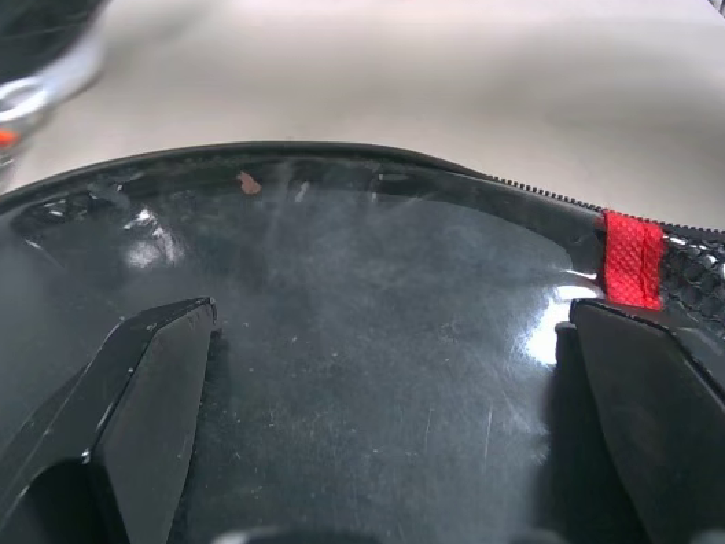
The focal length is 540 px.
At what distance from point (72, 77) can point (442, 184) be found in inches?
5.27

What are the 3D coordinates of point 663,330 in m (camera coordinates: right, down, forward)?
(0.041, 0.008, 0.075)

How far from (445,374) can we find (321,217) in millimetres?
47

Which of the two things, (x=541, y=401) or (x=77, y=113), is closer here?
(x=541, y=401)

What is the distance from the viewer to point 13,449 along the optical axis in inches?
2.39

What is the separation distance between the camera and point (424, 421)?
0.312 ft

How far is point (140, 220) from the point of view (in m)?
0.123

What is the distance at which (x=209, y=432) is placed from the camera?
0.093 m

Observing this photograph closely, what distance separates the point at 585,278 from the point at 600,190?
0.175 ft

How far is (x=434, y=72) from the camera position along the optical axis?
20.0 centimetres

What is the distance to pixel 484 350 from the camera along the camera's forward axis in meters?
0.105

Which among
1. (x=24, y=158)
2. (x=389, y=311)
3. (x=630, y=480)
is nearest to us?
(x=630, y=480)

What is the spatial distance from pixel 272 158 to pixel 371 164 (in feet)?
0.080

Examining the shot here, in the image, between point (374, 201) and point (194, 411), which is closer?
point (194, 411)

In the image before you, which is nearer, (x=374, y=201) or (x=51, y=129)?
(x=374, y=201)

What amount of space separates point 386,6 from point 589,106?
0.326 ft

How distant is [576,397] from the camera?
98 mm

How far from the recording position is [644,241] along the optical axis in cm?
11.6

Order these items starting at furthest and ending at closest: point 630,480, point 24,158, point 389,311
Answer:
point 24,158
point 389,311
point 630,480

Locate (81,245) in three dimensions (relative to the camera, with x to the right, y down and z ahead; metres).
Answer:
(-0.062, -0.006, 0.118)

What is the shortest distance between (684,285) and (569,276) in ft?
0.074

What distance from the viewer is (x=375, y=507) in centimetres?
8.7

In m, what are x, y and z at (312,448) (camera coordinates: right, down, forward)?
(-0.008, 0.030, 0.092)
